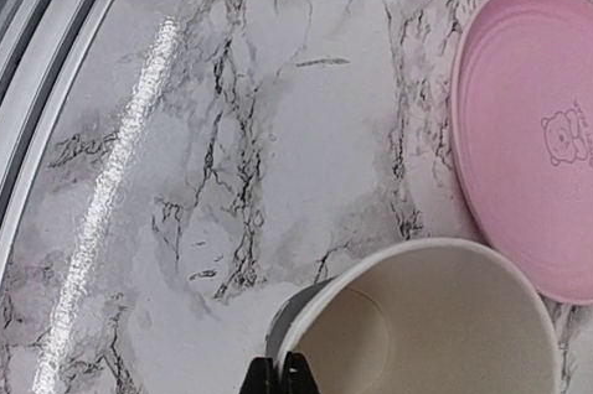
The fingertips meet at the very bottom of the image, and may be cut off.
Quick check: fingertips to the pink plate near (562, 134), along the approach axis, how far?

Approx. 14.6 centimetres.

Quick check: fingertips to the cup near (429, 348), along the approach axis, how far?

Approx. 3.4 centimetres.

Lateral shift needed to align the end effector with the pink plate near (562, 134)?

It comes to 18.0 centimetres to the right.

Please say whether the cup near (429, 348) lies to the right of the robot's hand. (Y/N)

Y

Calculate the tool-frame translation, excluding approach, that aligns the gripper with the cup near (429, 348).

Shift 5.7 centimetres to the right and 3.7 centimetres down.

